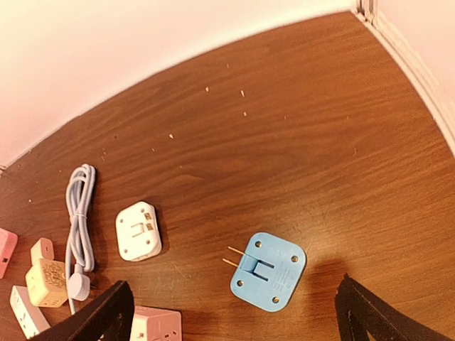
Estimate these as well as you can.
Distance from the jaw tips to the pale pink cube adapter located at <153, 325> along the approach axis?
Answer: Roughly 43 mm.
Closer to the jaws, the blue plug located at <271, 266> or is it the beige cube located at <46, 283>?
Answer: The blue plug.
how much to nudge the hand left or right for the pale pink cube adapter located at <153, 325>
Answer: Left: 71 mm.
Up or down relative to the camera picture to get the arm pointing at the pale pink cube adapter located at <153, 325>?
Answer: Down.
